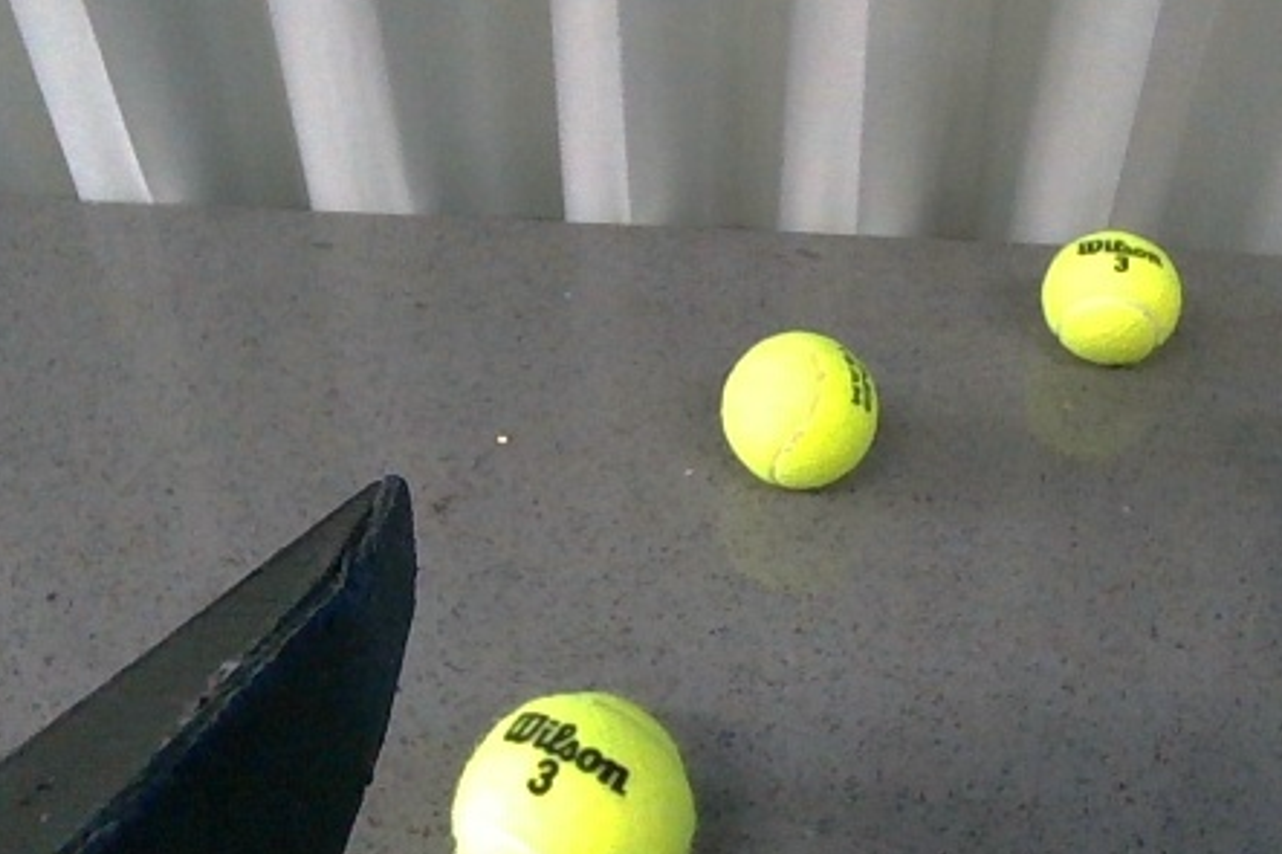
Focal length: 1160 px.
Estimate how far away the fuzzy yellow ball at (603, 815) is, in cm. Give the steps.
Real size ≈ 6.5 cm
Endpoints: (453, 845), (692, 798)
Size in the image = √((692 − 453)² + (845 − 798)²) = 244 px
Depth = focal length × real size / size in the image = 1160 × 6.5 / 244 = 30.9 cm
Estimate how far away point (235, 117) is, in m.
0.696
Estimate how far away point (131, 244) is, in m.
0.649
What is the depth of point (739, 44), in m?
0.659
